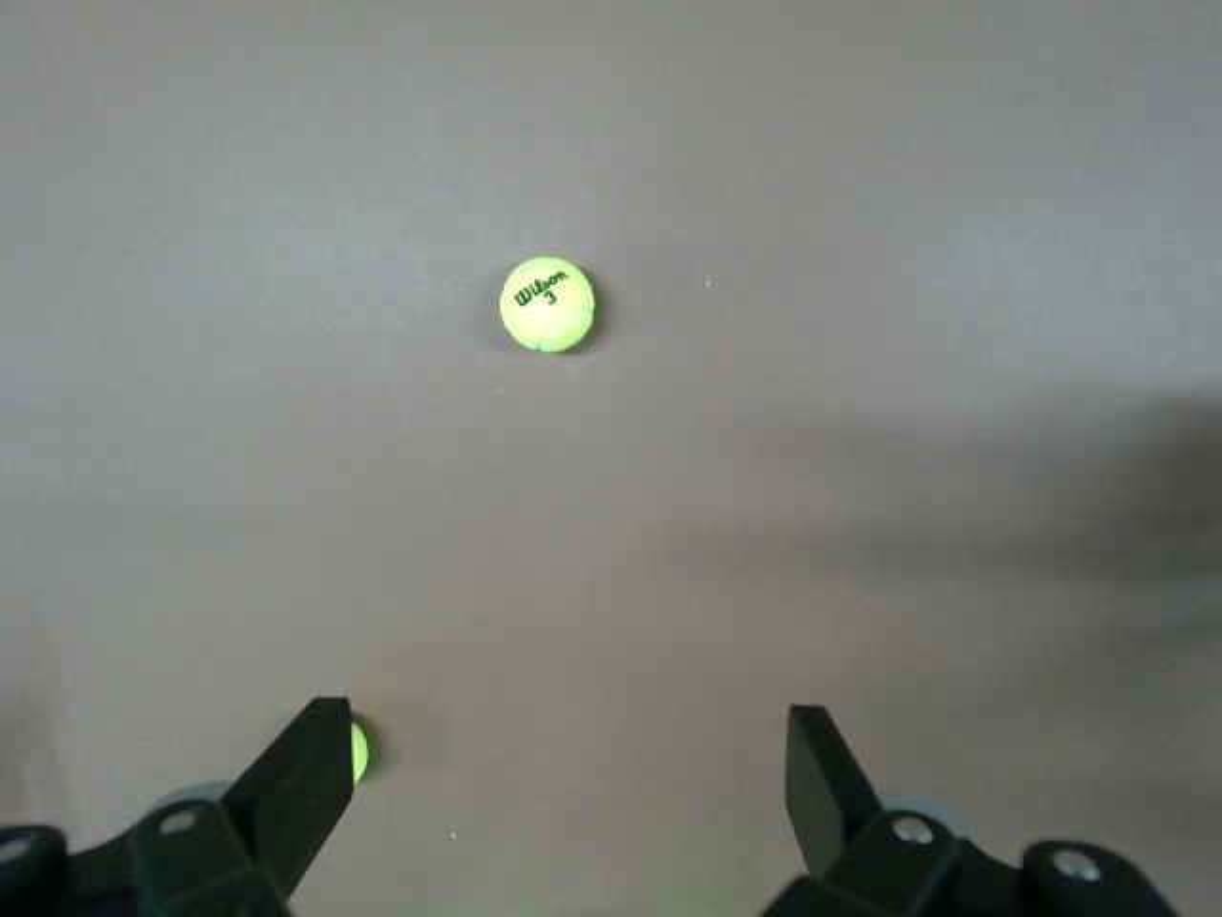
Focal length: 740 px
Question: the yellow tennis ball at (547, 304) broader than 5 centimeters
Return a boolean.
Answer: True

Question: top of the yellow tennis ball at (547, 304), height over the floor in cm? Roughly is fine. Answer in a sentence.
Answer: The top of the yellow tennis ball at (547, 304) is 6 centimeters above the floor.

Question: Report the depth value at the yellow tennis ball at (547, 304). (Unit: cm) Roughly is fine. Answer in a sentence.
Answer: From where the picture was taken, the yellow tennis ball at (547, 304) is about 52 centimeters away.

